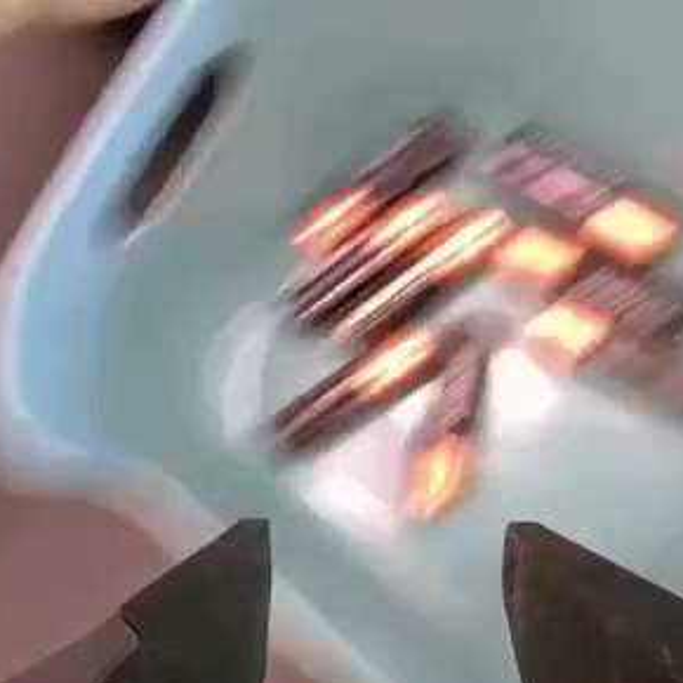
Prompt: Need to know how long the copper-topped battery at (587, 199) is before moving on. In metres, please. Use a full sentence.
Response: In the real world, the longest dimension of the copper-topped battery at (587, 199) is about 0.051 m.

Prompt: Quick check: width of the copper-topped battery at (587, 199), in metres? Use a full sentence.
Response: Measured across, the copper-topped battery at (587, 199) comes to 0.017 m.

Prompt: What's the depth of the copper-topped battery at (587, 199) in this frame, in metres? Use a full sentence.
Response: The z-distance from the camera to the copper-topped battery at (587, 199) is 0.195 m.

